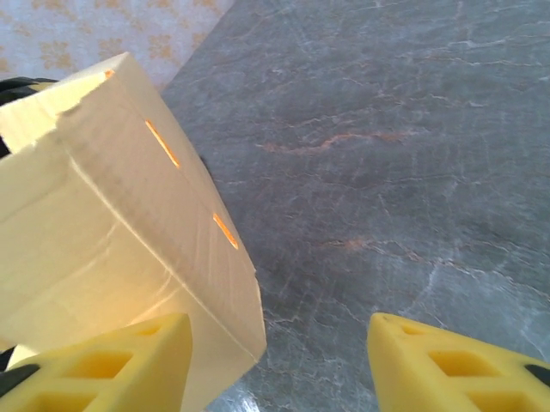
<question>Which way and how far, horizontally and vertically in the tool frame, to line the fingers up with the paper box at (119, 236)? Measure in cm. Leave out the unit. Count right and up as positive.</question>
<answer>(-4.2, 2.6)</answer>
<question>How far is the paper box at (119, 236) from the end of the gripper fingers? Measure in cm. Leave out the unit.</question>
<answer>5.0</answer>
